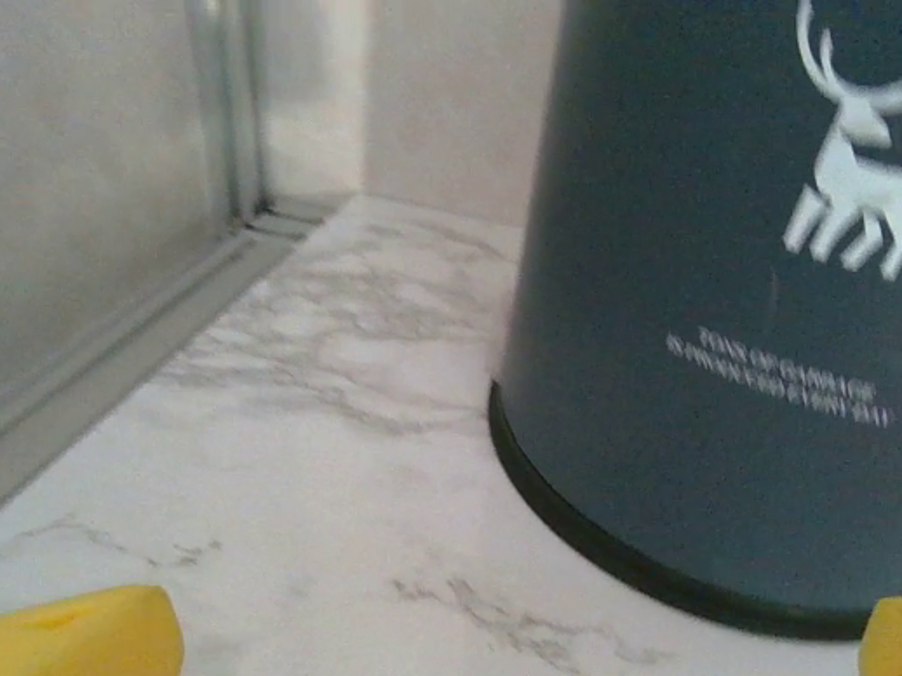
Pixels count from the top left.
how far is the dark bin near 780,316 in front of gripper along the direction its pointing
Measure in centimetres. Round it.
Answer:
10 centimetres
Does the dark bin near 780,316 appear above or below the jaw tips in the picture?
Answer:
above
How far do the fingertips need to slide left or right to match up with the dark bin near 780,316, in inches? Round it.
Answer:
3 inches right
